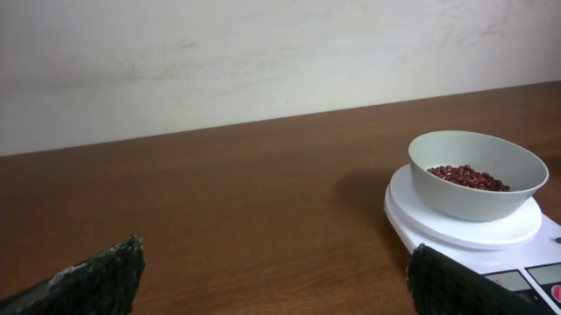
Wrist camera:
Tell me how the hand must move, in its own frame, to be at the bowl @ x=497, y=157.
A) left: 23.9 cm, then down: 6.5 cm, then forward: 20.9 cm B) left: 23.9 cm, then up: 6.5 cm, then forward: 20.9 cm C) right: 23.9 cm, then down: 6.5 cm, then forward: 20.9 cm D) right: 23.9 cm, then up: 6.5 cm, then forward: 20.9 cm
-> C
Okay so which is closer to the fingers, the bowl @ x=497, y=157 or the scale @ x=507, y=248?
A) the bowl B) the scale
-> B
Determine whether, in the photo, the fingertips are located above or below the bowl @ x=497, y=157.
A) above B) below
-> B
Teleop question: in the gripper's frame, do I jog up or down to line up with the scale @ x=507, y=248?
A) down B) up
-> A
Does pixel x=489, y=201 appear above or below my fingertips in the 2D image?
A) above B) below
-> A
